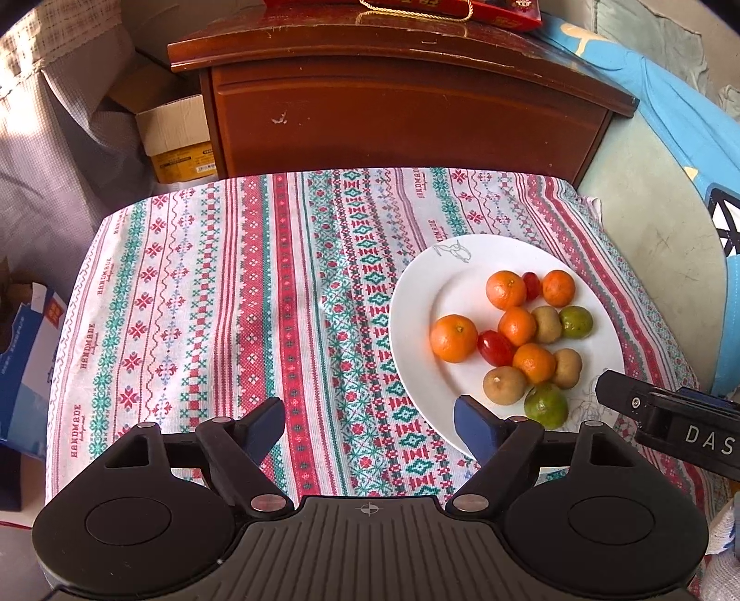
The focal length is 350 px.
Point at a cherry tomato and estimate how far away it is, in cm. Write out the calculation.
Location: (494, 347)
Edge pixels: (484, 359), (507, 338)
Size in pixels = sqrt((507 - 484)^2 + (359 - 338)^2) = 31 px
True size: about 2.1 cm
Depth = focal length * true size / size in pixels = 350 * 2.1 / 31 = 23.7 cm
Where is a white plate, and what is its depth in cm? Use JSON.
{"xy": [445, 280], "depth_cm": 26.8}
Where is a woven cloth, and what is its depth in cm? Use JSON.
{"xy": [219, 297], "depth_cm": 25.1}
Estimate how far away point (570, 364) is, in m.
0.21
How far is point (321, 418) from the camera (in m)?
0.21
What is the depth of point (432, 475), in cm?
19.4
